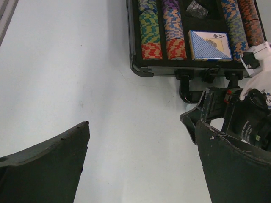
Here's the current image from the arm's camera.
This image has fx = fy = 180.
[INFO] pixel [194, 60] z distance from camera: 0.366 m
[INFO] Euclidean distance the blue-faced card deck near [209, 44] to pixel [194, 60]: 0.051 m
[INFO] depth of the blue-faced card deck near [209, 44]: 0.374 m
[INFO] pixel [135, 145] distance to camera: 0.357 m
